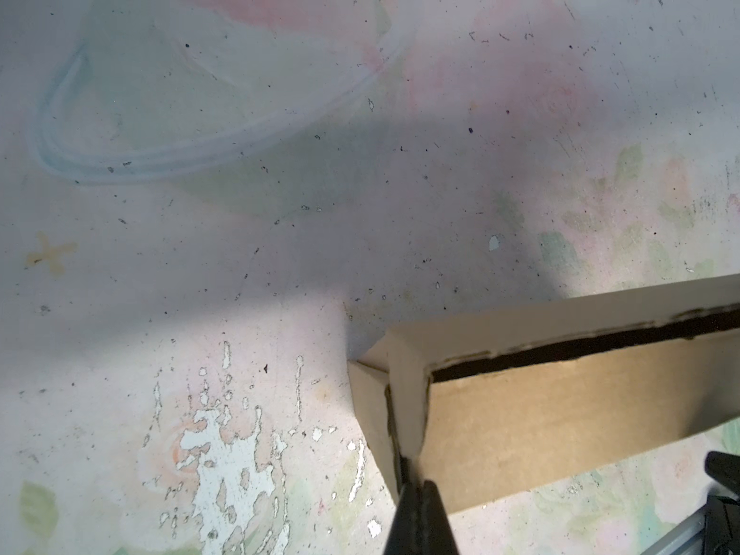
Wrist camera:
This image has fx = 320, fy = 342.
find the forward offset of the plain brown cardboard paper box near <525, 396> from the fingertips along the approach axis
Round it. Still 2 cm.
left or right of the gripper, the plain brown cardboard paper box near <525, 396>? I'm going with right.
